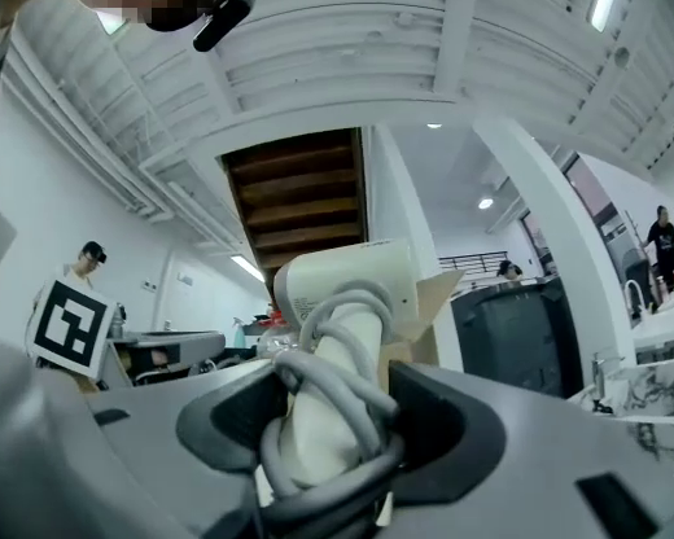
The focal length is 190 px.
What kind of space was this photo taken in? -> It was taken in an indoor room with white walls and a white ceiling with exposed beams and pipes.
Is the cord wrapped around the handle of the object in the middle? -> Yes, a grey cord is wound around its handle.
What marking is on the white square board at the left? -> It has a black and white blocky square pattern, like a fiducial marker.
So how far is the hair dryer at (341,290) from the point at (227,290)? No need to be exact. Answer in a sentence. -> The vector from the hair dryer at (341,290) to the point at (227,290) has a length of 12 ft.
